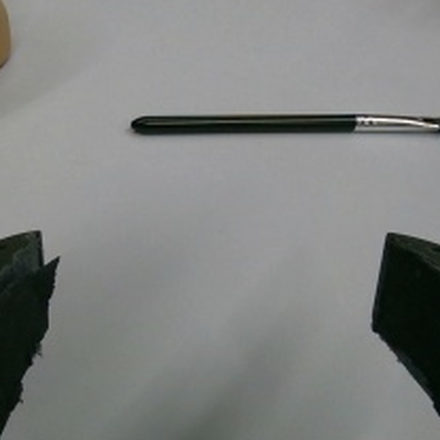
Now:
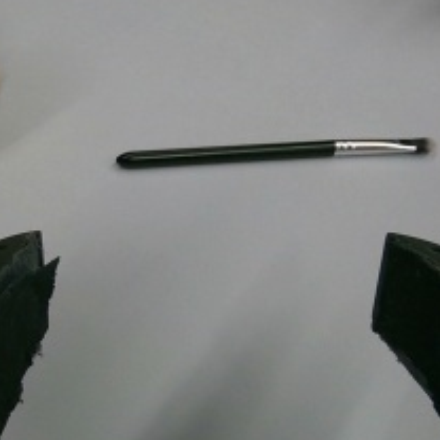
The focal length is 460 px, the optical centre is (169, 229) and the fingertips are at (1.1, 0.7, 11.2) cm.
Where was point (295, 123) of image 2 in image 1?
[315, 97]
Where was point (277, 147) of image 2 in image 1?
[296, 119]
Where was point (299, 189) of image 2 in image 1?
[317, 163]
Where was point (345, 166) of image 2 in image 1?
[366, 142]
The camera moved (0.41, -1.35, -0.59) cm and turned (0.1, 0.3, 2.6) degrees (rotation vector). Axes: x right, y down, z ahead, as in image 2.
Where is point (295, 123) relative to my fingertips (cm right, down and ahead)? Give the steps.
In image 1: (315, 97)
Lens distortion: small
Without the rotation = (315, 97) rotated by (-0.1, -0.3, -2.6) degrees = (306, 92)
Shift in y = 92 - 123 = -31 px
Pixels from centre = 92 - 229 = -137 px
Depth = (focal length * move down - pixels from centre * move ahead) / shift = (460 * (-1.35) - (-137) * (-0.59)) / (-31) = (-621 - 80.83) / (-31) = -701.83 / (-31) = 22.6 cm
Right of the camera = (x - centre x) * depth / focal length = (295 - 169) * 22.6 / 460 = 6.2 cm
Down from the camera = (y - centre y) * depth / focal length = (123 - 229) * 22.6 / 460 = -5.2 cm
From the fingertips = (right, down, depth) - fingertips = (6.2, -5.2, 22.6) - (1.1, 0.7, 11.2) = (5.1, -5.9, 11.4) cm
If I closed now, would that point be between the fingertips? no
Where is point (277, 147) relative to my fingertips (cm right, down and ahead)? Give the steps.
In image 1: (296, 119)
Lens distortion: small
Without the rotation = (296, 119) rotated by (-0.1, -0.3, -2.6) degrees = (288, 114)
Shift in y = 114 - 147 = -33 px
Pixels from centre = 114 - 229 = -115 px
Depth = (focal length * move down - pixels from centre * move ahead) / shift = (460 * (-1.35) - (-115) * (-0.59)) / (-33) = (-621 - 67.85) / (-33) = -688.85 / (-33) = 20.9 cm
Right of the camera = (x - centre x) * depth / focal length = (277 - 169) * 20.9 / 460 = 4.9 cm
Down from the camera = (y - centre y) * depth / focal length = (147 - 229) * 20.9 / 460 = -3.7 cm
From the fingertips = (right, down, depth) - fingertips = (4.9, -3.7, 20.9) - (1.1, 0.7, 11.2) = (3.8, -4.4, 9.7) cm
If I closed now, would that point be between the fingertips? no
